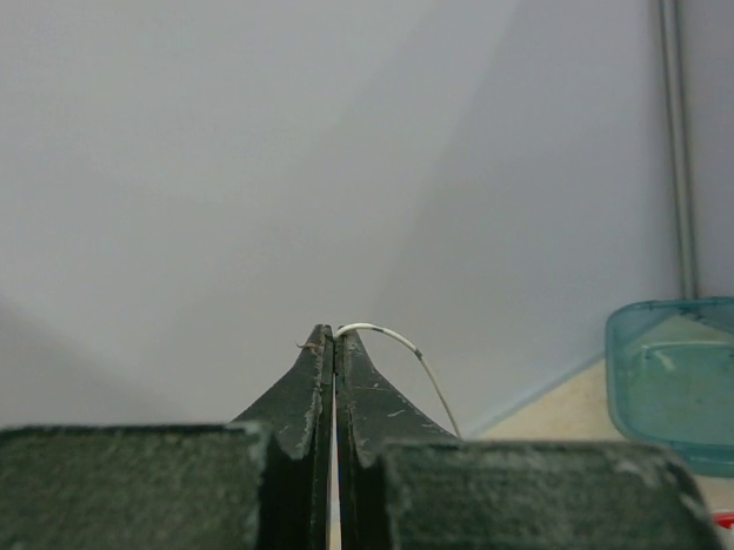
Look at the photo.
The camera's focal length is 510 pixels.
How far off is pixel [629, 18] from pixel [269, 218]? [mm]
Answer: 682
How far off is pixel [634, 39] from pixel [232, 269]? [mm]
Answer: 764
How far off is pixel [439, 368] from pixel [304, 525]? [mm]
Answer: 856
What's the range from the camera to pixel [304, 525]? [mm]
Answer: 55
Is pixel [269, 218] less than 1000 millimetres out from the lens? True or false?
Answer: True
I want to know how far pixel [629, 18] is from the camera. [mm]
Answer: 857
Give me the range from the camera to pixel [232, 269]. [mm]
Answer: 700
Is pixel [231, 37] further away from the camera than pixel [634, 39]? True or false?
Answer: False
